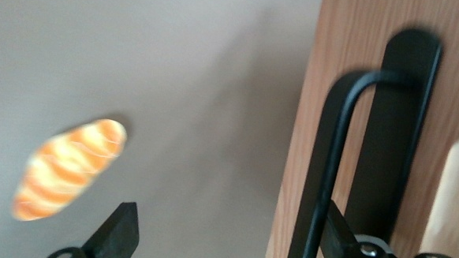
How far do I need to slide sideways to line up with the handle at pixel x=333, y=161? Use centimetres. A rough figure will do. right 4 cm
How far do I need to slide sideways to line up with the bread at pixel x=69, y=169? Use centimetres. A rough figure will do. left 18 cm
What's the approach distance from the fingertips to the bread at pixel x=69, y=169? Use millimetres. about 154 mm
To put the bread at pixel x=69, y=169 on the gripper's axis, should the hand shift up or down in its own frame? down
